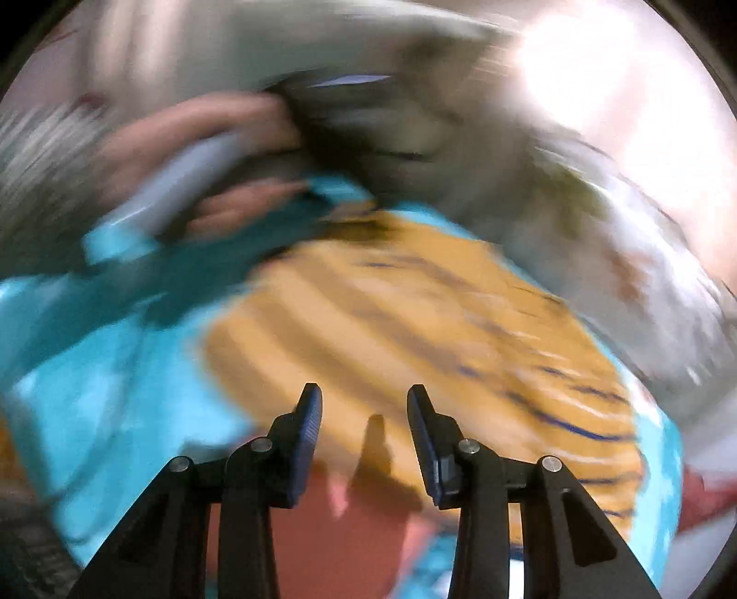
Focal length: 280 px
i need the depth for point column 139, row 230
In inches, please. 3.6 in
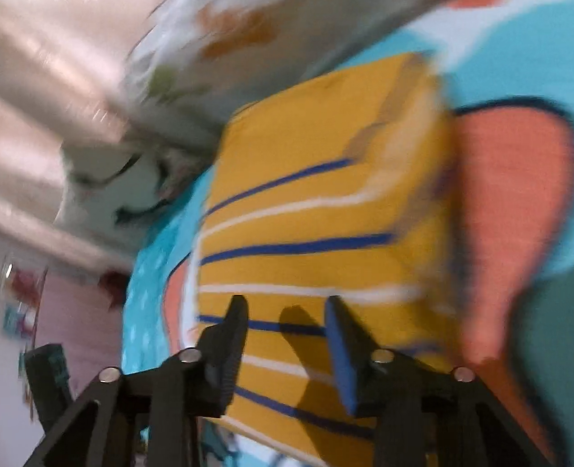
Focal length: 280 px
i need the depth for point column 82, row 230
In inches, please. 21.3 in
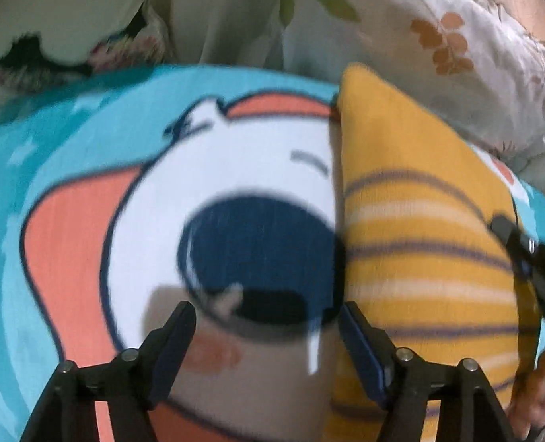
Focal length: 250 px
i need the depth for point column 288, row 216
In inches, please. 6.2 in
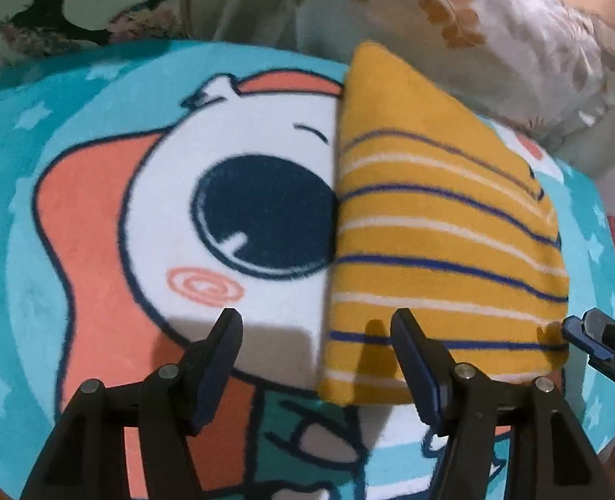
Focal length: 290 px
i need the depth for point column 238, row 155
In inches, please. 7.9 in
